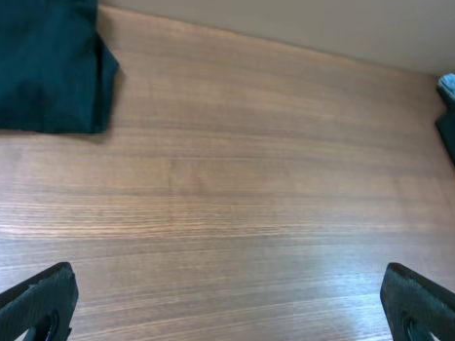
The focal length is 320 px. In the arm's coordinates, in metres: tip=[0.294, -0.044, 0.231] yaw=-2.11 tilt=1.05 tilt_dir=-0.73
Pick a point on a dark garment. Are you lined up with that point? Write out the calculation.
Dark garment: at (19, 64)
Where the gripper would land if lowered straight down: (143, 336)
Gap right in the image ≈ -0.173 m
Gap up in the image ≈ 0.243 m
Image right, in the arm's axes = (cos(yaw), sin(yaw)) = (cos(-2.11), sin(-2.11)) = (-0.513, -0.858)
Image up, in the arm's axes = (-sin(yaw), cos(yaw)) = (0.858, -0.513)
Move = gap right · image right + gap up · image up = -0.173 · (-0.513, -0.858) + 0.243 · (0.858, -0.513) = (0.297, 0.024) m
New position = tip + move = (0.294, -0.044) + (0.297, 0.024) = (0.591, -0.020) m
Distance to move = √(0.297² + 0.024²) = 0.298 m
Lined up (within 0.02 m)? 0.298 ≥ 0.02, so no
